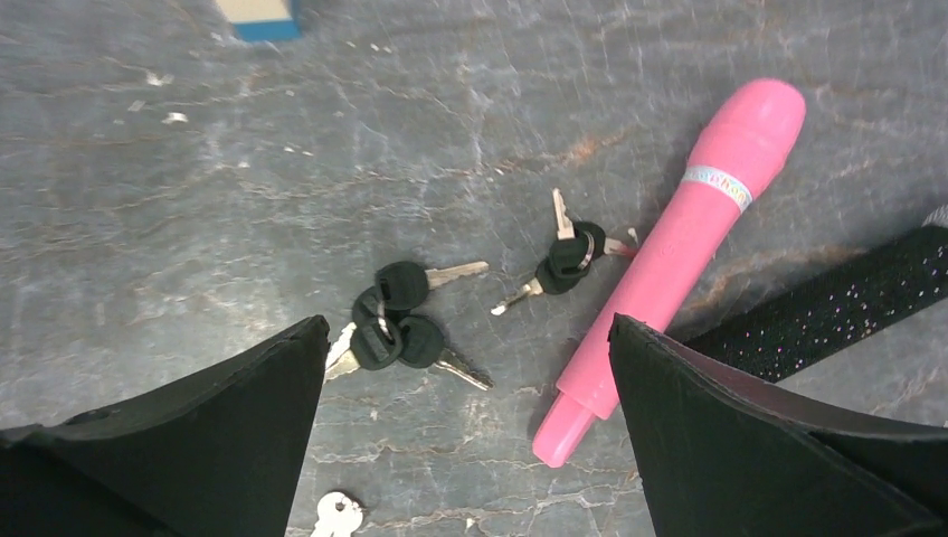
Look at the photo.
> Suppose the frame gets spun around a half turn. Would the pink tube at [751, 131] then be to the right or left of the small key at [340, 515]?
left
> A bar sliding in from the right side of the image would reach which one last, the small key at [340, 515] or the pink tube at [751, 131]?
the small key
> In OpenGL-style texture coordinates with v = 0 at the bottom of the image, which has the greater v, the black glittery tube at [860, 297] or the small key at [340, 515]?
the black glittery tube
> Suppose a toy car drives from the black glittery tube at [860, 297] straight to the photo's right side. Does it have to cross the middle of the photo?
no
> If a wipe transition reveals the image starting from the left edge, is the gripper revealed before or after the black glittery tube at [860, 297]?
before
